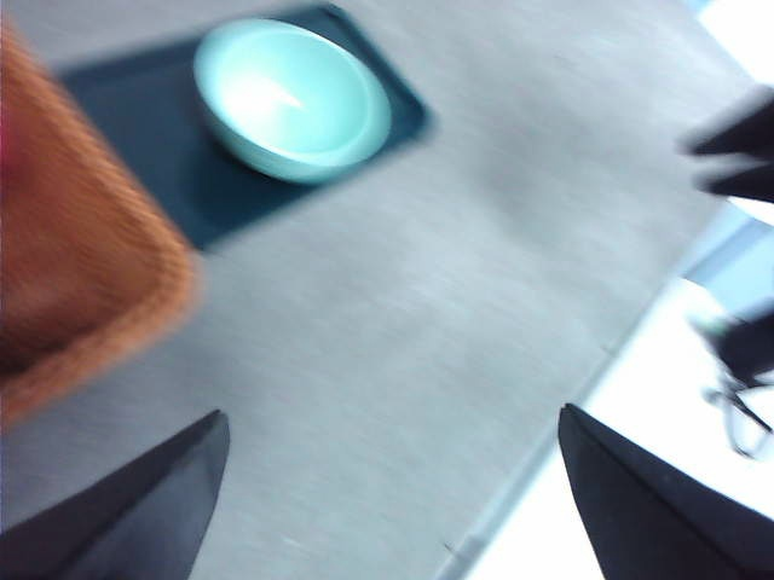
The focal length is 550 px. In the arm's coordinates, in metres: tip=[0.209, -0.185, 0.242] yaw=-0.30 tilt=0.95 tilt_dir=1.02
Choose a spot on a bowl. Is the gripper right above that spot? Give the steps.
Bowl: at (294, 105)
Going straight down, the gripper lands at: (266, 546)
Offset right in the picture ≈ -0.020 m, ignoring height (the point only appears right of the landing spot because of the viewpoint)
Offset up in the picture ≈ 0.311 m
Picture right, in the arm's axes = (cos(yaw), sin(yaw)) = (cos(-0.30), sin(-0.30)) = (0.955, -0.296)
Picture up, in the arm's axes = (-sin(yaw), cos(yaw)) = (0.296, 0.955)
Move = offset right * picture right + offset up * picture up = -0.020 * (0.955, -0.296) + 0.311 * (0.296, 0.955) = (0.073, 0.303) m
New position = tip + move = (0.209, -0.185) + (0.073, 0.303) = (0.282, 0.118) m
Length of the move = sqrt(0.073^2 + 0.303^2) = 0.312 m
Lined up (within 0.02 m)? 0.312 >= 0.02, so no
